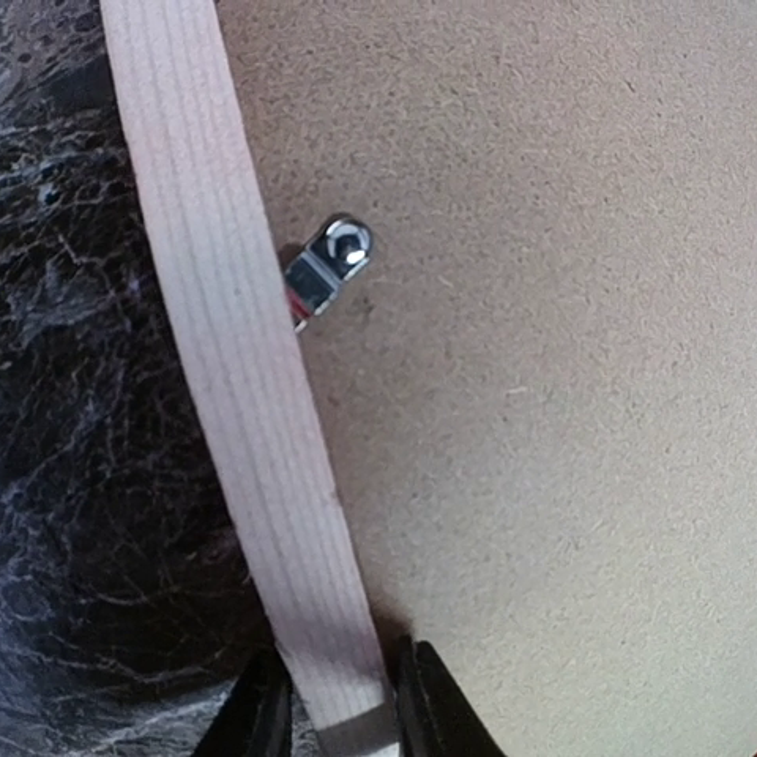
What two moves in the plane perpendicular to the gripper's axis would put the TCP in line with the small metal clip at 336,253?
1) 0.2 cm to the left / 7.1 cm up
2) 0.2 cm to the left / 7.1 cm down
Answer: 1
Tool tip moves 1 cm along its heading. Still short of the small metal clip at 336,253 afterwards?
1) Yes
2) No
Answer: 1
